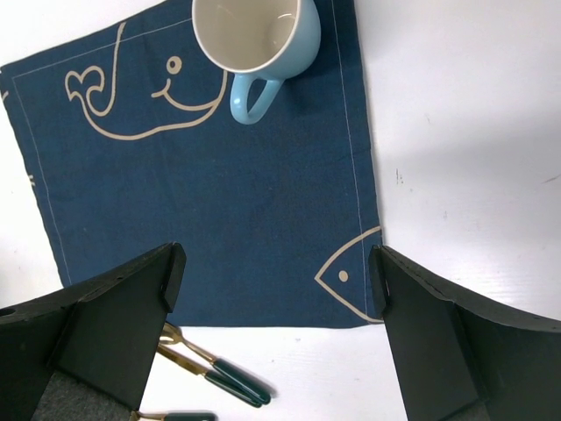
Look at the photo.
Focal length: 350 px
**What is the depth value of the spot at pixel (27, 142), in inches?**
About 18.3 inches.

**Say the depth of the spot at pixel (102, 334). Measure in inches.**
About 3.6 inches.

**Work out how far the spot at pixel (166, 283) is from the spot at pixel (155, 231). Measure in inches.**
About 12.0 inches.

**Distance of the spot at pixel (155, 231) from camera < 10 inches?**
No.

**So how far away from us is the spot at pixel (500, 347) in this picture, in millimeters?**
About 61 millimeters.

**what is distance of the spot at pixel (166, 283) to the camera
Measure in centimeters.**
About 13.8 centimeters.

